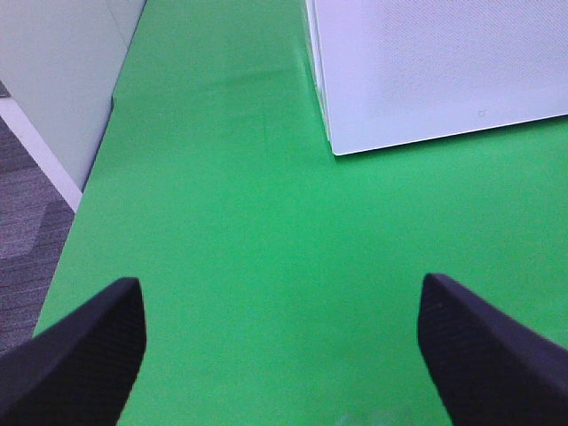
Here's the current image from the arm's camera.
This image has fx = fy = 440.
Operator: Find which of the bare green cloth at [265, 204] and the point at [28, 376] lies farther from the camera.
Robot: bare green cloth at [265, 204]
Operator: Depth reading at the point at [102, 229] (cm)? Round it.
Robot: 56
Operator: Can you see whether the point at [43, 346] or the point at [384, 288] is farther from the camera?
Robot: point at [384, 288]
Operator: So how far is the point at [423, 139] from the bare green cloth at [265, 204] (cm)? Round it.
Robot: 21
Operator: Quick one: depth of the point at [478, 35] (cm)? Round it.
Robot: 46
Operator: Depth of the point at [112, 377] from the viewer (cm)? Round it.
Robot: 10
Operator: depth of the point at [423, 139]
(Unit: cm) Round it.
Robot: 55
Operator: Determine the distance from the point at [384, 288] to the point at [28, 376]. (Unit: cm) Round it.
Robot: 38
